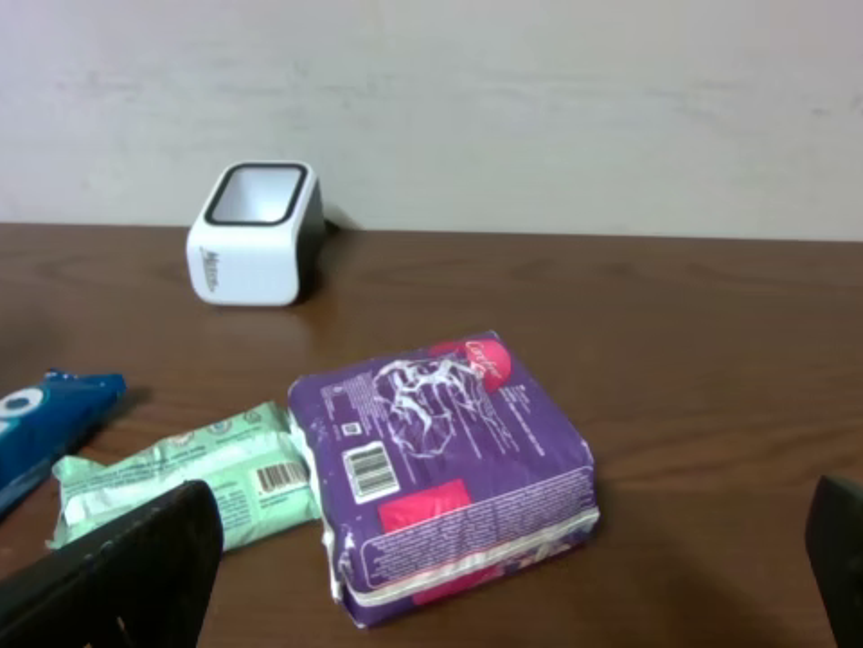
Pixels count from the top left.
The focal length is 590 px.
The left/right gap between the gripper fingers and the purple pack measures 23 millimetres to the left.
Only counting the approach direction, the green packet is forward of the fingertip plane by 160 millimetres.
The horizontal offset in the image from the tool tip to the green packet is 130 millimetres to the left.
